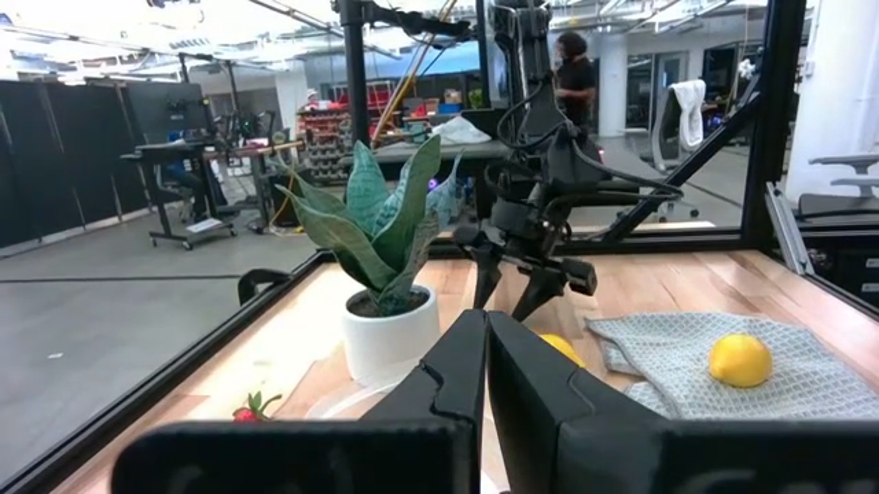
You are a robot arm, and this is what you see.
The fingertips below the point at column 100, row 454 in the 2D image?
no
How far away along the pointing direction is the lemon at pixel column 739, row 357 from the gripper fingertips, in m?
0.208 metres
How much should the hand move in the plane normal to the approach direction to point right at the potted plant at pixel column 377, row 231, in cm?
left: 7.1 centimetres; down: 6.5 centimetres
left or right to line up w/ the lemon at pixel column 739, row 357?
right
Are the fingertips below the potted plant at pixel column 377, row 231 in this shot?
yes
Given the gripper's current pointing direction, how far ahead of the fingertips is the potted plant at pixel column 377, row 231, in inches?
11.4 inches
